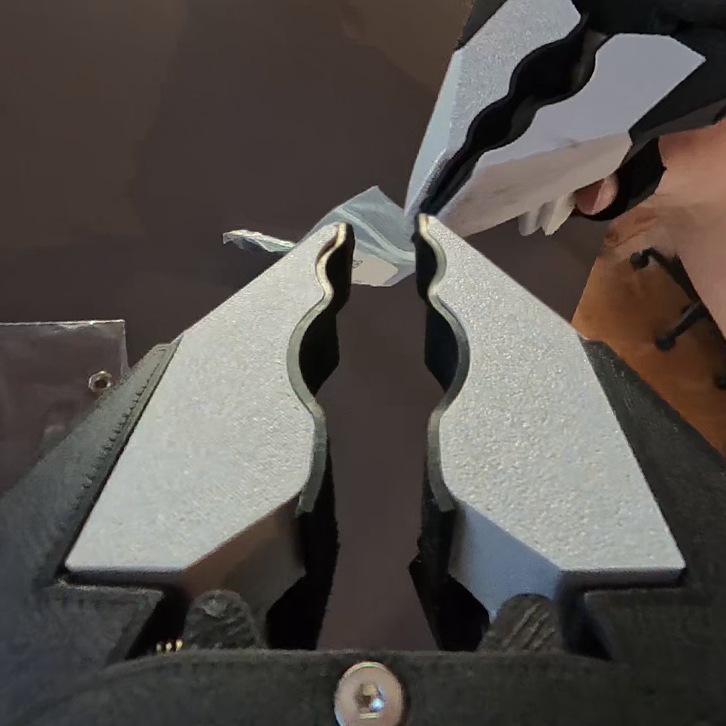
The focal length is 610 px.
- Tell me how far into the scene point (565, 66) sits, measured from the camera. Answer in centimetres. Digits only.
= 17.9
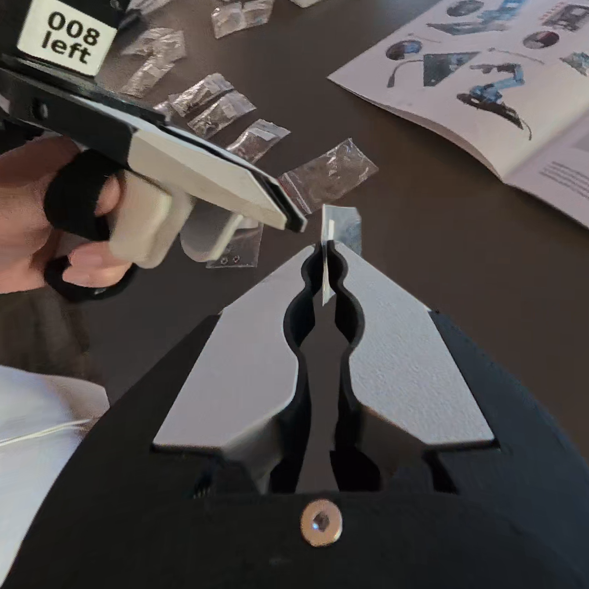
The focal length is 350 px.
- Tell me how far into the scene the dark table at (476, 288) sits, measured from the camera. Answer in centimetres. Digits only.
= 20.2
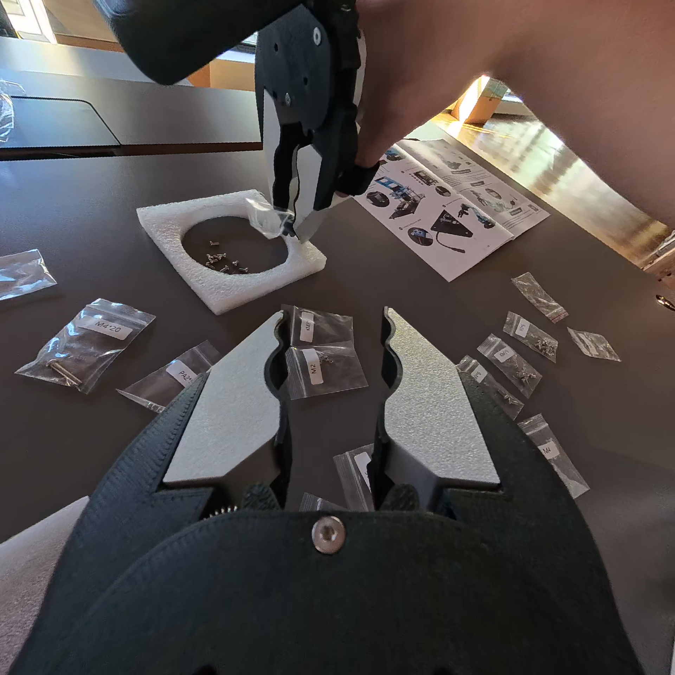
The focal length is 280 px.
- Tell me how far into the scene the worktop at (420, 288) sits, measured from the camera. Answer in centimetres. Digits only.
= 30.6
